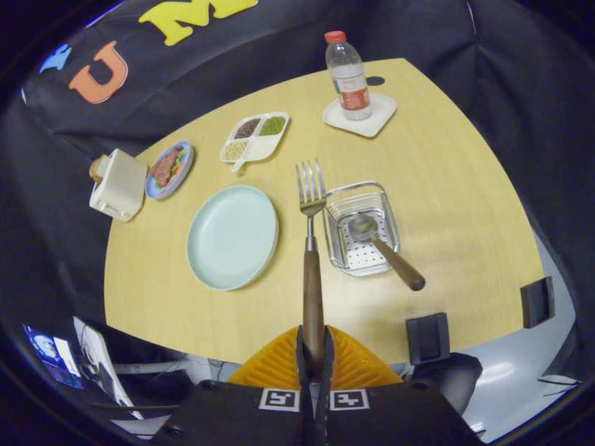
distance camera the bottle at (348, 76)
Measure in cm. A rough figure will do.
Roughly 32 cm.
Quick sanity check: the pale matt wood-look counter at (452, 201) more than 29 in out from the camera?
Nope.
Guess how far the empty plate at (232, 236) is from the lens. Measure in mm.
Roughly 418 mm.
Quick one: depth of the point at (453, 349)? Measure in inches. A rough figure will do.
Roughly 8 in.
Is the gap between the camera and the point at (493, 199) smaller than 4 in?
Nope.
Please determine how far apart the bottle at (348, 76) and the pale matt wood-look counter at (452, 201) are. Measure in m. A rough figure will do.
Roughly 0.30 m.
